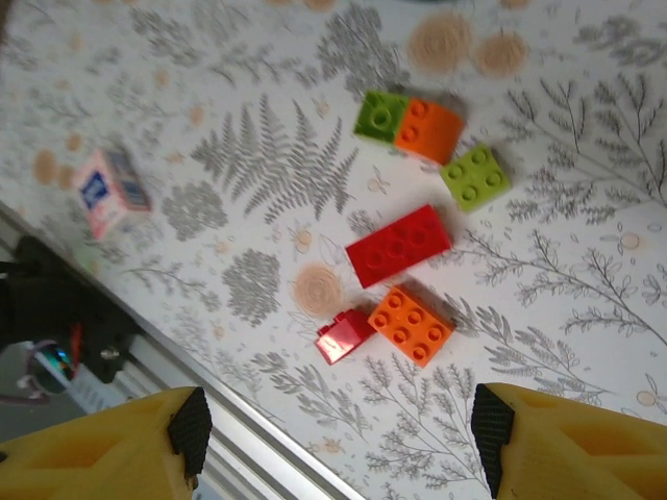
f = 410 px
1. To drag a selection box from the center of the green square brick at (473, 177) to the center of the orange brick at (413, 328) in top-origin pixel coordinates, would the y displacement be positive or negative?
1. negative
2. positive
2
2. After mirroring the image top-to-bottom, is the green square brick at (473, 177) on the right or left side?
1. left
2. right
2
